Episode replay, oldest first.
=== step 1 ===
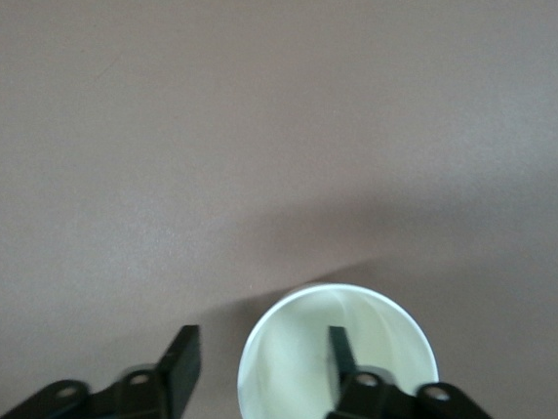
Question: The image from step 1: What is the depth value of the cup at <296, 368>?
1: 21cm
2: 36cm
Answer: 1

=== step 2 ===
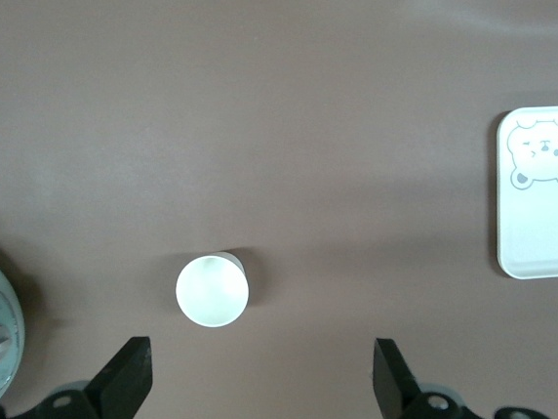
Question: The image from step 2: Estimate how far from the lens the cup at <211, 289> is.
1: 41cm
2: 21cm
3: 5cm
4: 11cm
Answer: 1

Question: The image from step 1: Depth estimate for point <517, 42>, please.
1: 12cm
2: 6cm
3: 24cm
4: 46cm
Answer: 3

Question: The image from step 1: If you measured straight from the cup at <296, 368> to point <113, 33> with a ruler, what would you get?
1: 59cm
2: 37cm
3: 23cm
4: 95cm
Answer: 3

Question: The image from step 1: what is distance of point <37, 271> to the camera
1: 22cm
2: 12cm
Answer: 1

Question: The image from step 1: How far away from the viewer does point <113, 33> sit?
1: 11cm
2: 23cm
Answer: 2

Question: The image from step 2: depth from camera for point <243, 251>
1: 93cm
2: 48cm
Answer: 2

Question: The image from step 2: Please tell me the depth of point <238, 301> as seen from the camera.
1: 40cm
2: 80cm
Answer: 1

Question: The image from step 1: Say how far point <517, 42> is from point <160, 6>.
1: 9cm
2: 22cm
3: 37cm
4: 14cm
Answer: 2

